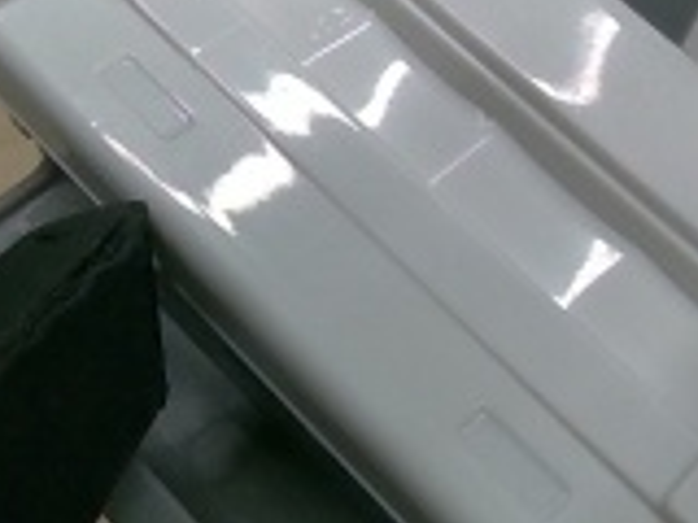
Question: Is the spot at pixel (394, 241) further away from the camera than the spot at pixel (634, 93)? Return a boolean.
Answer: false

Question: How much distance separates the camera from the spot at pixel (377, 464)?
Answer: 8.7 centimeters

Question: which one closer to camera, the spot at pixel (482, 516) or the spot at pixel (185, 28)?
Answer: the spot at pixel (482, 516)

Question: Give me the depth of the spot at pixel (325, 324).
Answer: 9.0 centimeters

Question: I need the actual distance from the spot at pixel (325, 324) to the spot at pixel (482, 516), not the on-screen one.
Answer: 2.3 centimeters

Question: Find the depth of the spot at pixel (146, 220).
Answer: 9.3 centimeters

